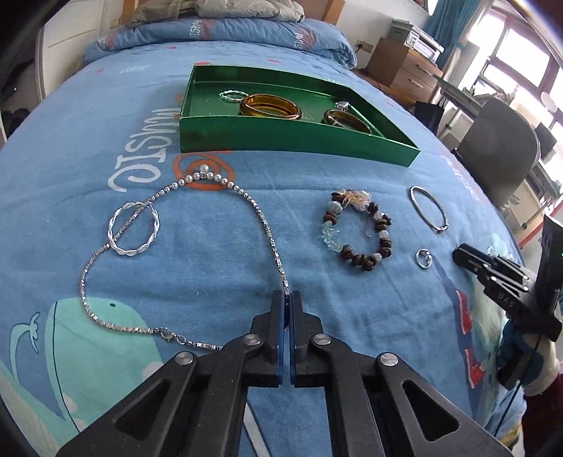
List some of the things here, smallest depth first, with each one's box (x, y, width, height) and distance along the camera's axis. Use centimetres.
- green tray: [179, 65, 240, 101], 14.8 cm
- brown bead bracelet: [323, 189, 69, 82], 17.0 cm
- silver ring: [415, 249, 18, 20], 17.4 cm
- amber bangle: [240, 94, 62, 26], 24.0 cm
- amber bangle: [323, 110, 49, 24], 27.9 cm
- silver ring: [335, 101, 15, 11], 29.2 cm

